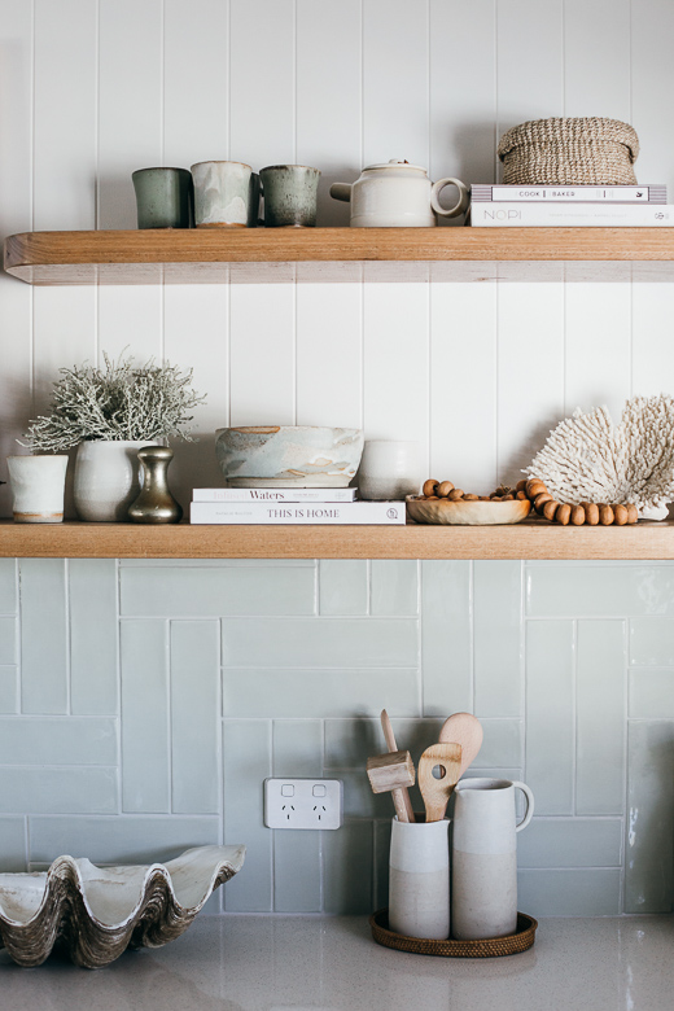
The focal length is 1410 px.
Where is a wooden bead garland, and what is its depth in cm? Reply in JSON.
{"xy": [539, 503], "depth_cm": 195.8}
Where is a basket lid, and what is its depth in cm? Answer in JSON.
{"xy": [570, 134], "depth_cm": 194.6}
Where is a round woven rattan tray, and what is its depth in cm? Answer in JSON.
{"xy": [455, 946], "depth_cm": 193.8}
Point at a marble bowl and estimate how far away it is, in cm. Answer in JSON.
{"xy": [288, 455], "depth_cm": 194.7}
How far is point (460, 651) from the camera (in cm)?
212.2
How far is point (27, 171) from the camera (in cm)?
214.0
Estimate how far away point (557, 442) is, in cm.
207.2
